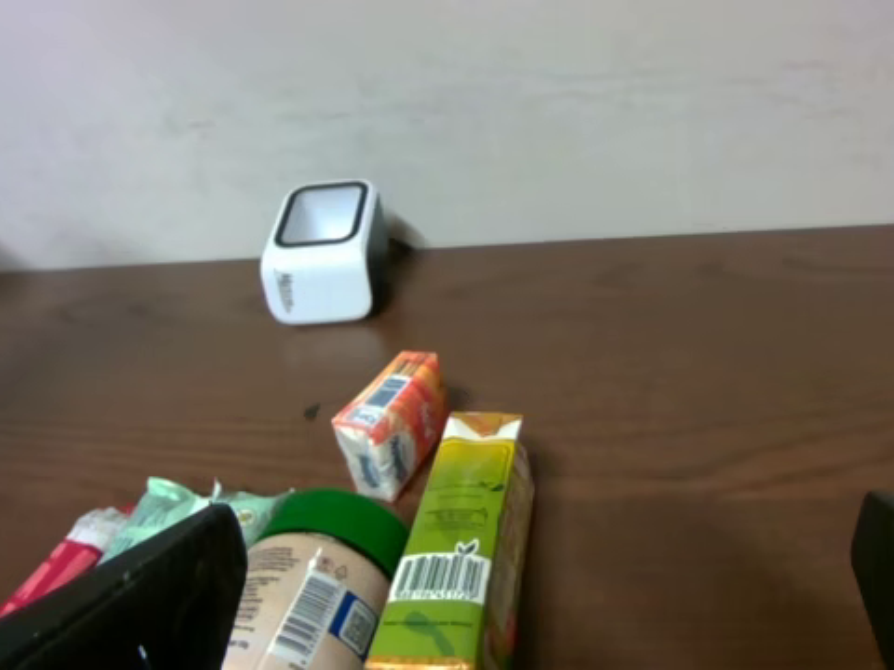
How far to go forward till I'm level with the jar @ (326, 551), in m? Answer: 0.097 m.
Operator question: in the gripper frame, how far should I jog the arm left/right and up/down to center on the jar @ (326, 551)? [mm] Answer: The gripper should go 79 mm left and 96 mm down.
